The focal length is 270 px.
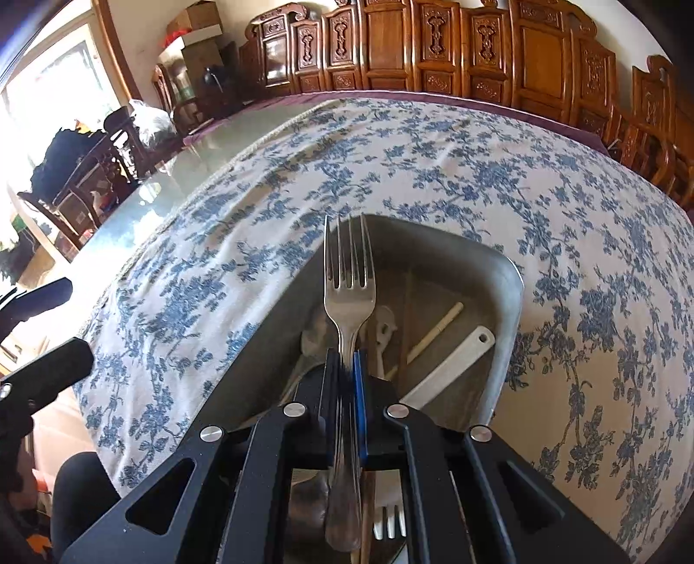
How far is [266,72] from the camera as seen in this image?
3.915 feet

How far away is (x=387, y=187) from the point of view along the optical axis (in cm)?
28.0

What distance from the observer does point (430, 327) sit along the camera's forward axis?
0.173 meters

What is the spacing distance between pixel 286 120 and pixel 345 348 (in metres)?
0.590

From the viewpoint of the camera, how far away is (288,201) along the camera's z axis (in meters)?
0.297

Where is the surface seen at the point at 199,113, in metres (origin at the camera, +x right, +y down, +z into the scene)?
(-0.901, -1.108, 1.188)

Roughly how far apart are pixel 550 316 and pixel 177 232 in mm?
434

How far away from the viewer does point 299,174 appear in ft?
1.092

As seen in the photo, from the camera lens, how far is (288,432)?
7.0 cm

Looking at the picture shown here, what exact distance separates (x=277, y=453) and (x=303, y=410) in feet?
0.064

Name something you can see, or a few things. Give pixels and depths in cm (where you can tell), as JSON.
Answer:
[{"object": "white ceramic spoon", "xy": [451, 365], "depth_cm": 13.2}, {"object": "metal fork", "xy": [349, 300], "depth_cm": 13.9}, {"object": "white plastic fork", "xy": [391, 525]}]

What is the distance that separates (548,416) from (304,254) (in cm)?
23.6

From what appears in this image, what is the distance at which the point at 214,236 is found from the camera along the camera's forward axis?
0.284 metres

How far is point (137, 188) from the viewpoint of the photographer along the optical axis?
53.2 cm

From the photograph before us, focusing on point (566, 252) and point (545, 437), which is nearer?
point (545, 437)

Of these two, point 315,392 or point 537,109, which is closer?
point 315,392

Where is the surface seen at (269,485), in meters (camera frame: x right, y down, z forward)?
(-0.018, 0.046, 0.050)

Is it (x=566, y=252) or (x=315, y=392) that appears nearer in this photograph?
(x=315, y=392)
